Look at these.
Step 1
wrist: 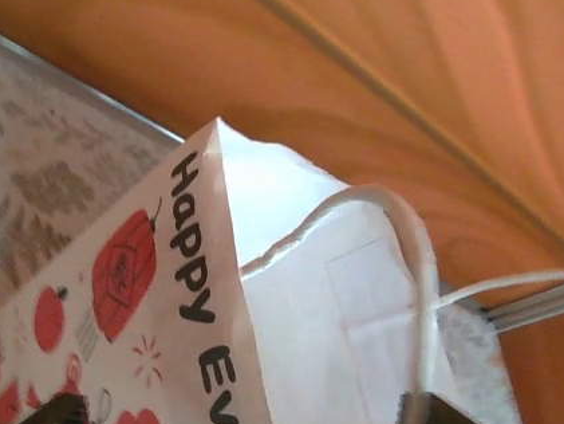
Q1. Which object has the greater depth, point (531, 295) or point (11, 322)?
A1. Point (531, 295).

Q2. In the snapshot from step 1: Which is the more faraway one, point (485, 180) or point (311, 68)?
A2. Point (485, 180).

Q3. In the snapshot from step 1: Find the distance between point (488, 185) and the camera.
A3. 744 mm.

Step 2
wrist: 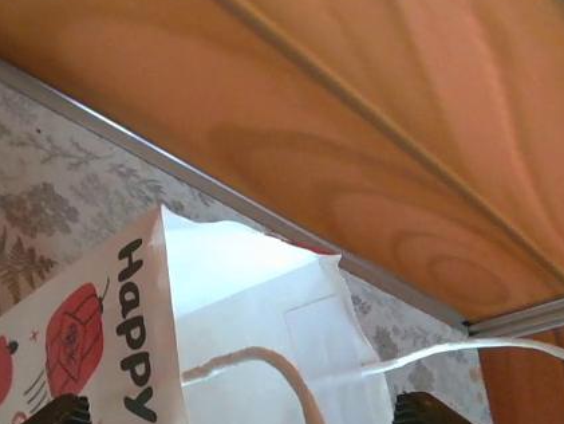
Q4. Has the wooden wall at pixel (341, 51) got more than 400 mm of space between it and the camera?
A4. Yes.

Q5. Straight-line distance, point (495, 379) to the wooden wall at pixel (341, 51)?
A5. 742 mm.

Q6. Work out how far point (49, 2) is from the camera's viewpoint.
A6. 459 mm.

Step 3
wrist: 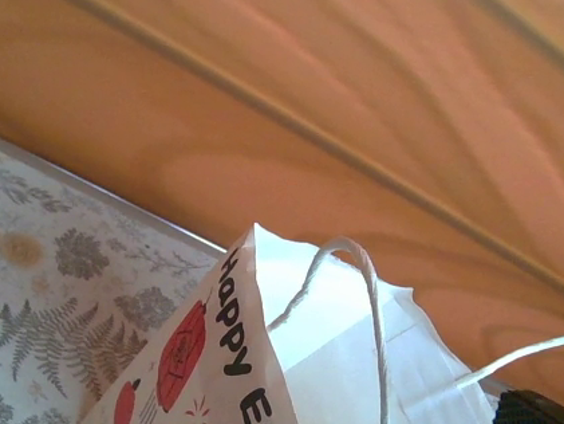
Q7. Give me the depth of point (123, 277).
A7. 527 mm.

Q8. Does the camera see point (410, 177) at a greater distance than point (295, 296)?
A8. Yes.

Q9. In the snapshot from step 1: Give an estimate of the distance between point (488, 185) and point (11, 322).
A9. 633 mm.

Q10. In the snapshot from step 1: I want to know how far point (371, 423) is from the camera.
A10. 259 mm.

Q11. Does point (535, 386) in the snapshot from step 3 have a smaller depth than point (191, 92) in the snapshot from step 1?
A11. No.

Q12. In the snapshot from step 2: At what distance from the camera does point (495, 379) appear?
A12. 992 mm.

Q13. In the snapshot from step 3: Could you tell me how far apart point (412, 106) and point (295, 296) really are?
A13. 346 mm.

